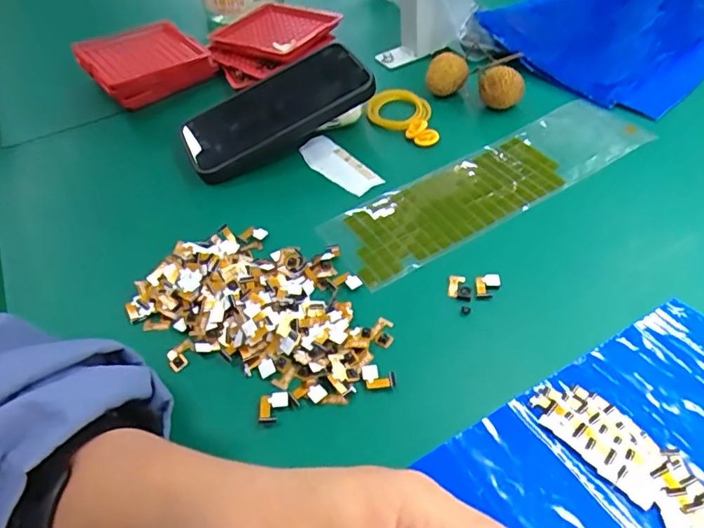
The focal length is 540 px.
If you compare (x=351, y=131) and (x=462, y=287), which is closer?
(x=462, y=287)

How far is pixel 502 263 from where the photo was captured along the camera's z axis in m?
0.349

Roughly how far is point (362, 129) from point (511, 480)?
316 mm

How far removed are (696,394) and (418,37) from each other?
0.388 m

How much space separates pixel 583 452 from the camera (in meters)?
0.265

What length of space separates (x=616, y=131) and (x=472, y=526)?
0.390 metres

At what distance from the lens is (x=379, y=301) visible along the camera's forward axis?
13.25 inches

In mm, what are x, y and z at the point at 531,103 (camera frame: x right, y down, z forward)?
(158, -141, 478)

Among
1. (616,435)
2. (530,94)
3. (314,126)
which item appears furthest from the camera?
(530,94)

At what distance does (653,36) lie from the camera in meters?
0.582

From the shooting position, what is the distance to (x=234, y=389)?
300mm

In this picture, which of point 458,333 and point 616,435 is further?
point 458,333

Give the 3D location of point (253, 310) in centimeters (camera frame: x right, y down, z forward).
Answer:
(-5.9, 2.8, 32.6)

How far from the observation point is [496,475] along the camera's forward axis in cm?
26.2

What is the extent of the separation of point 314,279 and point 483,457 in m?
0.148

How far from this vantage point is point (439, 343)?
1.031 feet

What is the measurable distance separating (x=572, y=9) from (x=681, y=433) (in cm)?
51.8

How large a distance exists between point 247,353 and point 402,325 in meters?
0.093

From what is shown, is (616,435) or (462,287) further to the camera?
(462,287)

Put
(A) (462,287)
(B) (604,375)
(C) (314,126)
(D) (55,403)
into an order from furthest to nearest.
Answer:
1. (C) (314,126)
2. (A) (462,287)
3. (B) (604,375)
4. (D) (55,403)

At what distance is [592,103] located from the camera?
46.7cm

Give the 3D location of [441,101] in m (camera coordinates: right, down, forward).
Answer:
(0.081, -0.147, 0.489)

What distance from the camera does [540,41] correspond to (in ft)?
1.784
